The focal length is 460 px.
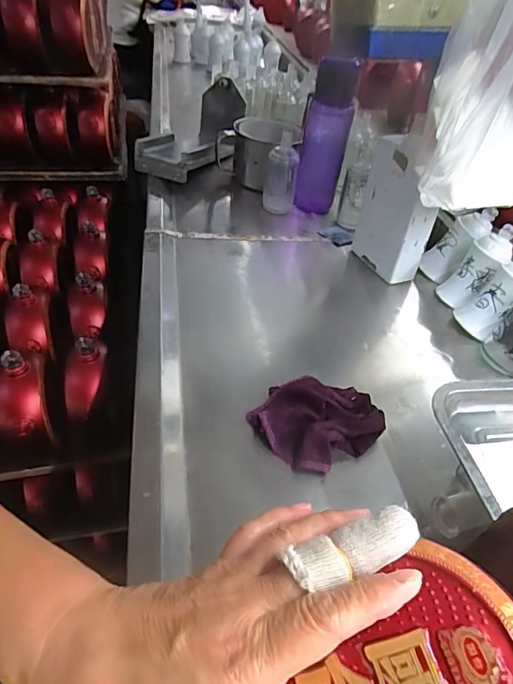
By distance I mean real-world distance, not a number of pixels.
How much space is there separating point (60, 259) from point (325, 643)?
0.875m

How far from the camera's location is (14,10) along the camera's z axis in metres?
0.827

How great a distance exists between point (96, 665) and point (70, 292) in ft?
1.994

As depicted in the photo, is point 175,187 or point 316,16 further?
point 316,16

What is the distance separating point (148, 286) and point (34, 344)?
18.0cm

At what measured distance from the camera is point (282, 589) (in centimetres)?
19.7

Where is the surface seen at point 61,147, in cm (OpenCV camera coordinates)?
(-39.2, -39.2, 95.4)

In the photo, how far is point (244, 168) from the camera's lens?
32.73 inches

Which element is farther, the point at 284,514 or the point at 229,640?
the point at 284,514

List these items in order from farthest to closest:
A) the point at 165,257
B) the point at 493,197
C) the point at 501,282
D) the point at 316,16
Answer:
the point at 316,16 > the point at 165,257 > the point at 501,282 > the point at 493,197

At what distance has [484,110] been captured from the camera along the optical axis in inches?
16.71

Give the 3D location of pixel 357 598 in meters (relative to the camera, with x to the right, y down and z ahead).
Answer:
(0.041, 0.104, 0.183)

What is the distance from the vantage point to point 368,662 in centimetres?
19.2

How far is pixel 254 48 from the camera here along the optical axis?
4.815 feet

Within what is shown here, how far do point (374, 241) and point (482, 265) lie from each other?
148 millimetres

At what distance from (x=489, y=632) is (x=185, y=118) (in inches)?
47.96

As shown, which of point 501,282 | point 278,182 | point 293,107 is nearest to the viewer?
point 501,282

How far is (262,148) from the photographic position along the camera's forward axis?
0.786 metres

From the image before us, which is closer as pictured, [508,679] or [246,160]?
[508,679]

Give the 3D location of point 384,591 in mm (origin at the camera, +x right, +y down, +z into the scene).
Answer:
(53, 102, 185)

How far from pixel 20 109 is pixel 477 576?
3.466 ft

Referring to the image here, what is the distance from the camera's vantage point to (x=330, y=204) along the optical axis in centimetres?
80.4

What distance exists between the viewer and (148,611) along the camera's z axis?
0.653 feet
